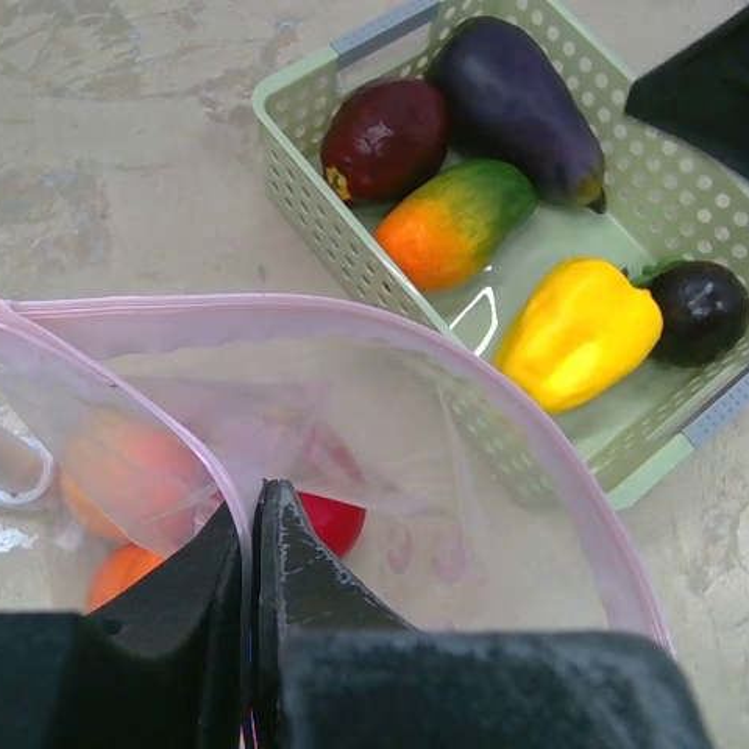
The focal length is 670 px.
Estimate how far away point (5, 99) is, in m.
0.453
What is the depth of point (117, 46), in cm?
47.5
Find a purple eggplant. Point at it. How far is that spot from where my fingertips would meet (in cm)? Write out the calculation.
Where the fingertips would meet: pixel (264, 490), depth ≈ 14.8 cm
Purple eggplant: pixel (517, 120), depth ≈ 41.0 cm
Ahead = object depth - fingertip depth = 41.0 - 14.8 = 26.2 cm
Right of the fingertips ≈ 14.1 cm
Down from the fingertips ≈ -18.4 cm
Total distance = √(ahead² + right² + down²) = √(26.2² + 14.1² + (-18.4)²) = 35.0 cm
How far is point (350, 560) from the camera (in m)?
0.382
